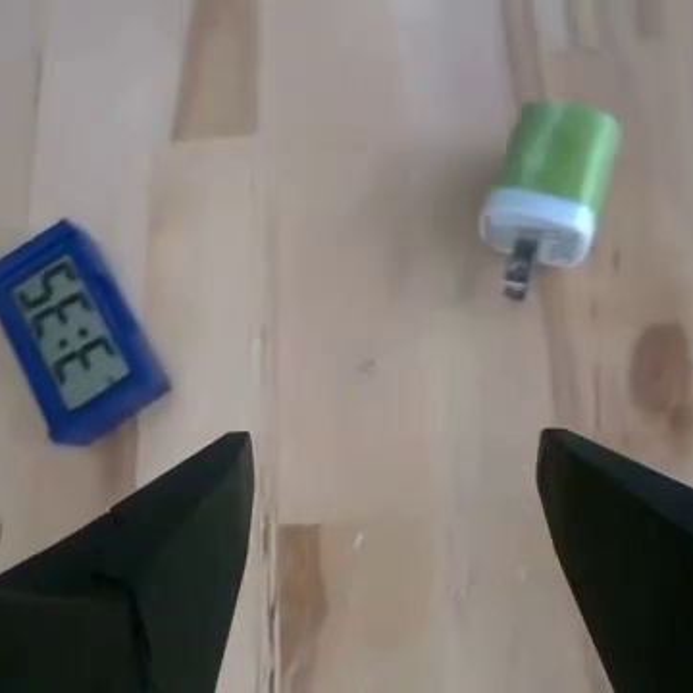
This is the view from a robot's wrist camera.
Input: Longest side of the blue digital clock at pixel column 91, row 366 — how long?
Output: Approx. 65 millimetres
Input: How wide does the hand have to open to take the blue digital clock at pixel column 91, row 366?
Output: Approx. 36 millimetres
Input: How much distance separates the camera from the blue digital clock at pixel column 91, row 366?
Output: Approx. 186 millimetres
